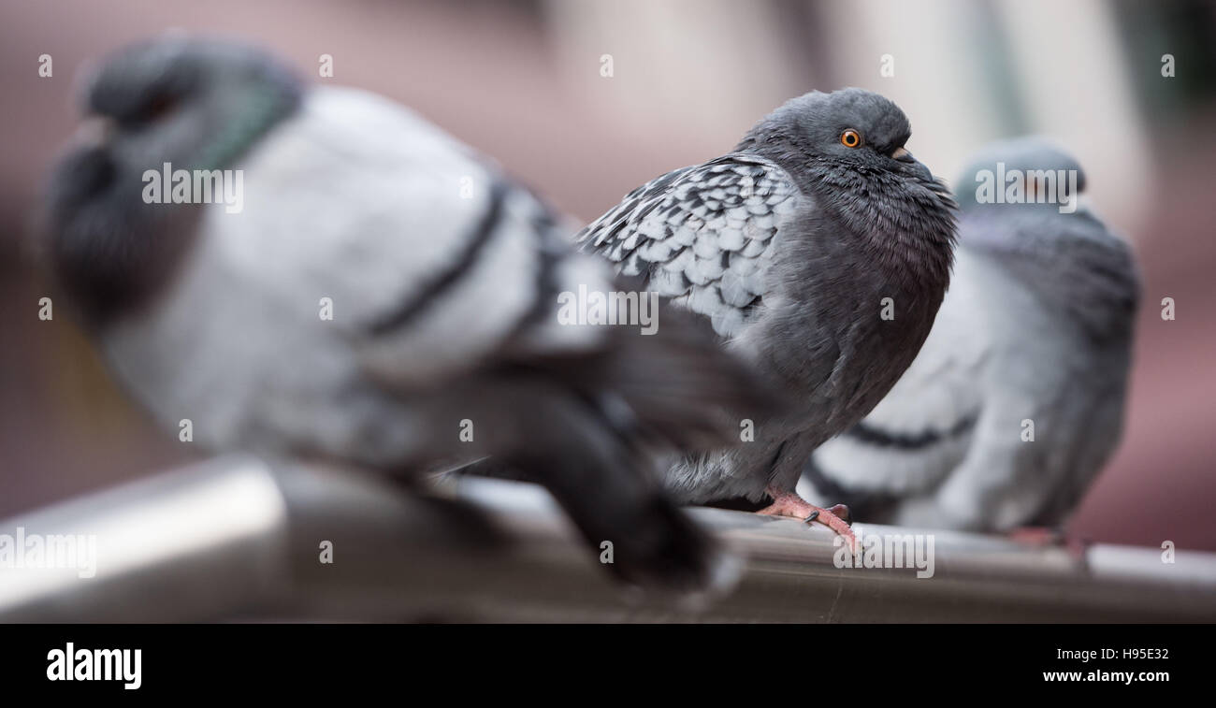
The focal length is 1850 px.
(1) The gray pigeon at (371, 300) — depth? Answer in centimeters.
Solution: It's roughly 65.8 centimeters from the lens.
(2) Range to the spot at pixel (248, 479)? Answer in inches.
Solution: I'd say 24.0 inches.
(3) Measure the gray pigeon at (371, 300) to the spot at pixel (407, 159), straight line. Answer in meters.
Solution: roughly 0.064 meters
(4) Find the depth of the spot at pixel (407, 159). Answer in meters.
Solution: Somewhere near 0.692 meters.
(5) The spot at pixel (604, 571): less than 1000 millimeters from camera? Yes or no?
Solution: Yes.
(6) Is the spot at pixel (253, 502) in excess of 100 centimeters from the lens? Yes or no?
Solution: No.
